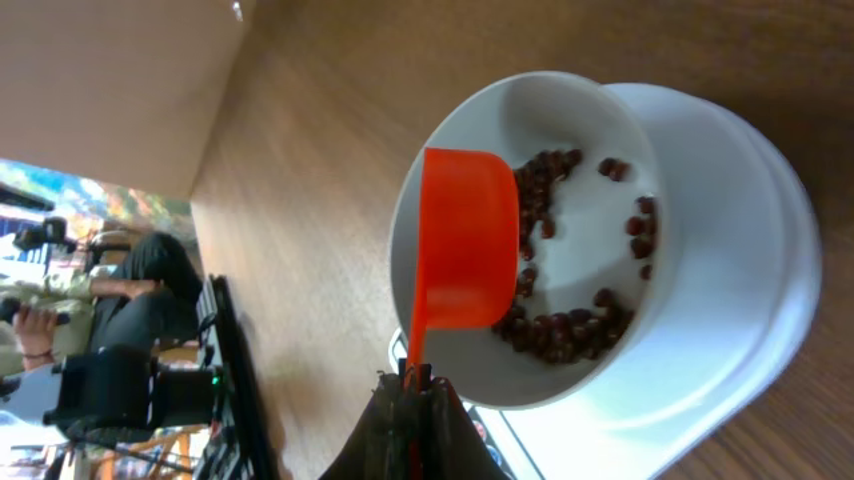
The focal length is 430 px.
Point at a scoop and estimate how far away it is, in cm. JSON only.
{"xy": [470, 198], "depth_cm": 11.2}
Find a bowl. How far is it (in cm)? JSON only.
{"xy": [543, 111], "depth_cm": 17.3}
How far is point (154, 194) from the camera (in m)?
0.904
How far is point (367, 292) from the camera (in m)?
0.361
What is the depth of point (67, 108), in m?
0.749
